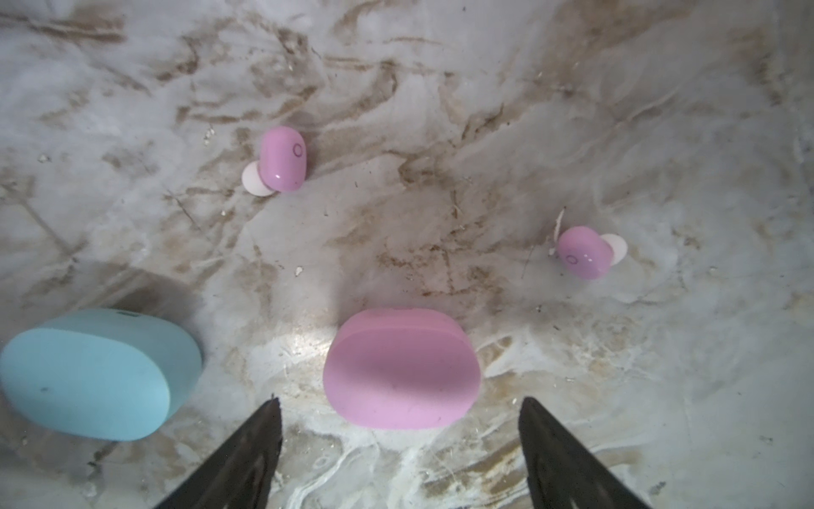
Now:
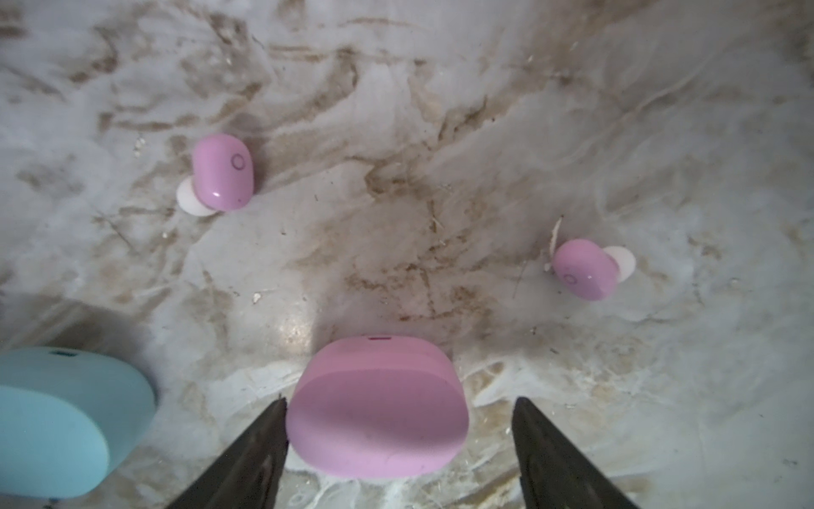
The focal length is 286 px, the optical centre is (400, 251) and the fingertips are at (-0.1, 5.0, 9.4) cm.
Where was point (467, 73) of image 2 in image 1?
[488, 84]
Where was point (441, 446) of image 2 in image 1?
[457, 398]
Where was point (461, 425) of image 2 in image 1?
[474, 382]
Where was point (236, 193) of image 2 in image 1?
[294, 176]
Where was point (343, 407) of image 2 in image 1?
[371, 362]
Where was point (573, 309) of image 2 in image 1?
[574, 290]
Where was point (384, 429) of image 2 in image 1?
[409, 383]
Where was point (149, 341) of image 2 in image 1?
[200, 307]
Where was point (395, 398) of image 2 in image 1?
[420, 356]
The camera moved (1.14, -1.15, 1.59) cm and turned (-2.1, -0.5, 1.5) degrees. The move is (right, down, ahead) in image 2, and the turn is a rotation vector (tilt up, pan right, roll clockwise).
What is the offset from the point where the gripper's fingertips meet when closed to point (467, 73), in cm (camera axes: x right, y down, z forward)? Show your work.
Same point in image 1: (488, 84)
Lens distortion: small
Without the rotation = (488, 84) rotated by (2.1, 0.5, -1.5) degrees = (488, 67)
Parallax in x = 488 - 467 = 21 px
Pixels from centre = 488 - 400 = 88 px
Depth = (focal length * move right - pixels from centre * move ahead) / parallax = (286 * 1.14 - 88 * 1.59) / 21 = (326.04 - 139.92) / 21 = 186.12 / 21 = 8.9 cm
Right of the camera ≈ 2.1 cm
Down from the camera ≈ -5.2 cm
Offset = (right, down, depth) - fingertips = (2.1, -5.2, 8.9) - (-0.1, 5.0, 9.4) = (2.2, -10.2, -0.5) cm
Between the fingers? no
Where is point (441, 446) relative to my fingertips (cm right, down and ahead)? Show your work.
Same point in image 1: (457, 398)
Lens distortion: small
Without the rotation = (457, 398) rotated by (2.1, 0.5, -1.5) degrees = (462, 384)
Parallax in y = 384 - 446 = -62 px
Pixels from centre = 384 - 251 = 133 px
Depth = (focal length * move down - pixels from centre * move ahead) / parallax = (286 * (-1.15) - 133 * 1.59) / (-62) = (-328.9 - 211.47) / (-62) = -540.37 / (-62) = 8.7 cm
Right of the camera ≈ 1.3 cm
Down from the camera ≈ 5.6 cm
Offset = (right, down, depth) - fingertips = (1.3, 5.6, 8.7) - (-0.1, 5.0, 9.4) = (1.4, 0.6, -0.7) cm
Between the fingers? yes
